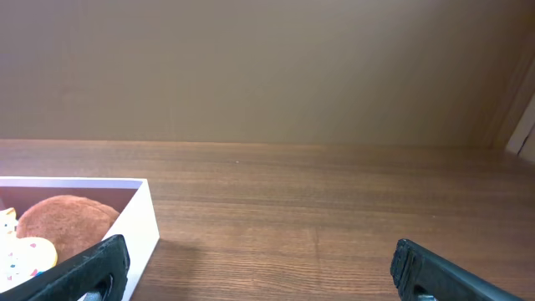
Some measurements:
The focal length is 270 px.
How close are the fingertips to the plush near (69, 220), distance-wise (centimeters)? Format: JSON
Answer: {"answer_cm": 26.1}
